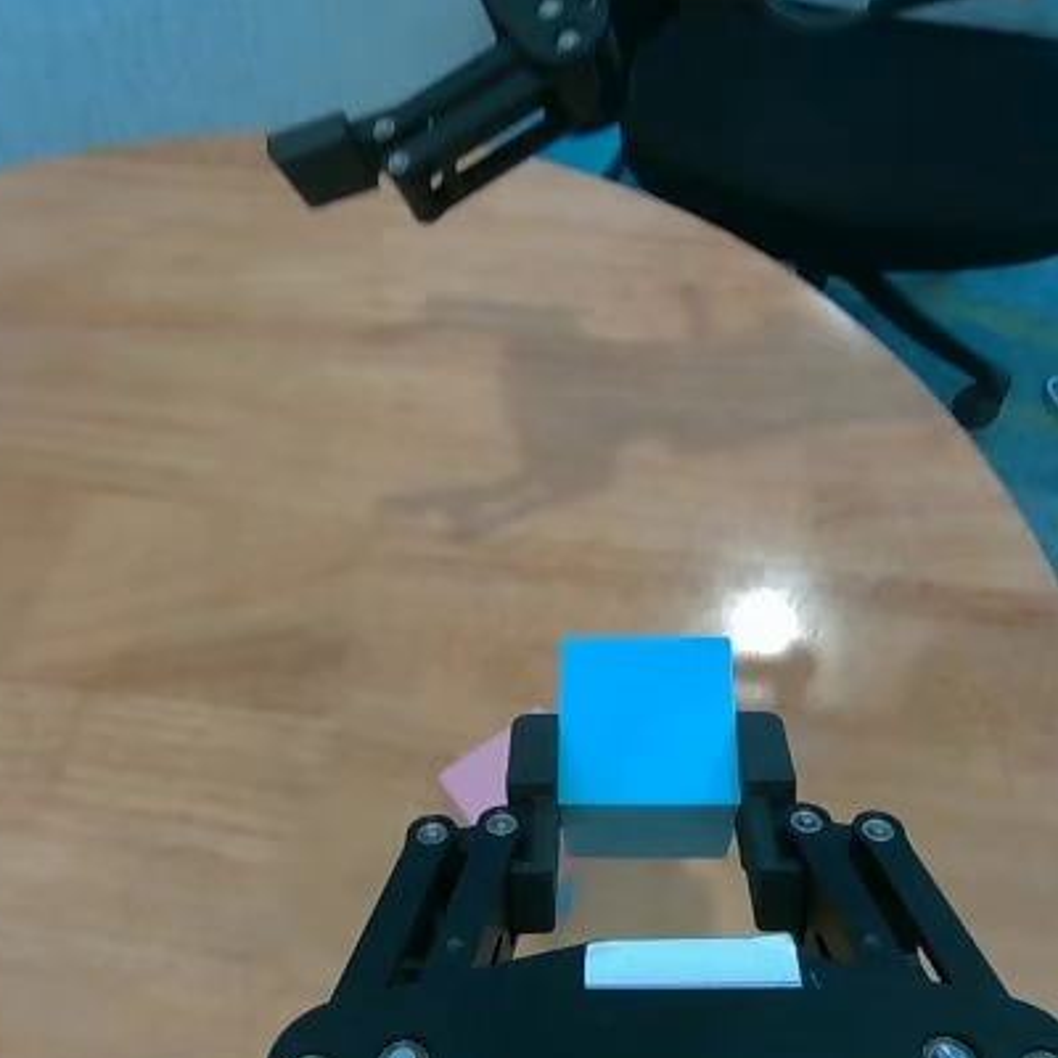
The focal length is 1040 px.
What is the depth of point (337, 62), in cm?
87.0
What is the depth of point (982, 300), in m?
1.585
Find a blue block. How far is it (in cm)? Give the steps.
Pixel: (651, 784)
Edges: (649, 638), (649, 855)
Size in pixels = 855 − 638 = 217 px
True size ≈ 3.7 cm
Distance from the camera = focal length × true size ÷ size in pixels = 1040 × 3.7 ÷ 217 = 17.7 cm
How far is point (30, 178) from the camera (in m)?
0.480
